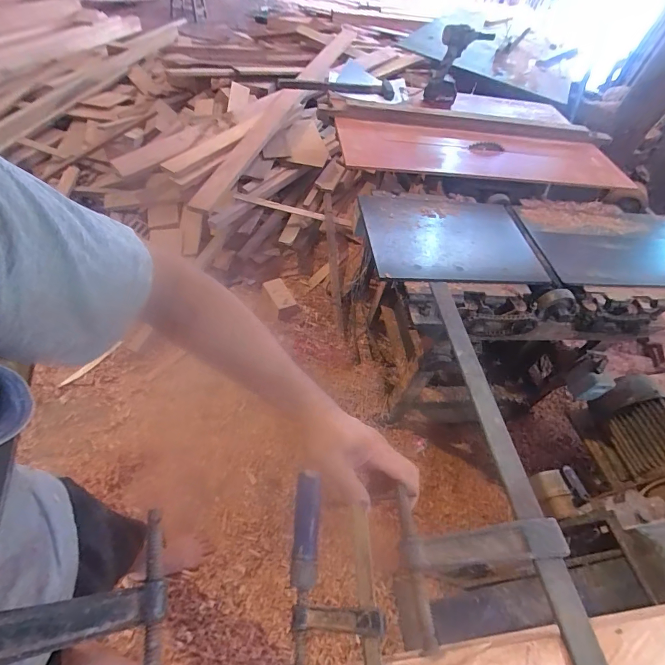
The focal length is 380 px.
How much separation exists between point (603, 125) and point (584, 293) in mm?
1467

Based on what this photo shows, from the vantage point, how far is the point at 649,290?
1069 mm

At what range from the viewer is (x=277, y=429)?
4.848ft

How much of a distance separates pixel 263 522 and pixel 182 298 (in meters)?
1.100

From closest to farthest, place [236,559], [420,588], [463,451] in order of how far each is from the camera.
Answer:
[420,588], [236,559], [463,451]

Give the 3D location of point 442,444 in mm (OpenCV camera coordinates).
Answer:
(447, 459, 1538)

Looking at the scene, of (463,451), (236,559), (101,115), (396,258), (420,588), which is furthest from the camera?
(101,115)

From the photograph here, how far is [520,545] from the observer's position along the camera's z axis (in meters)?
0.359

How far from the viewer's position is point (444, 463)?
142.1 cm

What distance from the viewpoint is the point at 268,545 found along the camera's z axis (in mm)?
1235

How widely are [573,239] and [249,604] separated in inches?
58.95

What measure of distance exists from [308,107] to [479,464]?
200.3 cm

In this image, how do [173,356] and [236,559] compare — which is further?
[173,356]

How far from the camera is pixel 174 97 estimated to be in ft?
7.371

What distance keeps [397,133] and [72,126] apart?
1.955 meters

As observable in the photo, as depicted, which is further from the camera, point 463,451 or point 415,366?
point 463,451

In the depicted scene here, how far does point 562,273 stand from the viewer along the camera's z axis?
1073mm

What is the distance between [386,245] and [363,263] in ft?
2.180

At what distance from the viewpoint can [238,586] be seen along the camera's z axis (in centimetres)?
114.8

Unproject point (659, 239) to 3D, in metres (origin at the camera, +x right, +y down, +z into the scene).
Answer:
(1.079, -0.306, 1.245)

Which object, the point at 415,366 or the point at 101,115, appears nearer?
the point at 415,366

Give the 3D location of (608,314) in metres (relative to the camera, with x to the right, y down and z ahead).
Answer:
(0.770, -0.050, 1.053)

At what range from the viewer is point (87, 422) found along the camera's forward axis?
1.390m
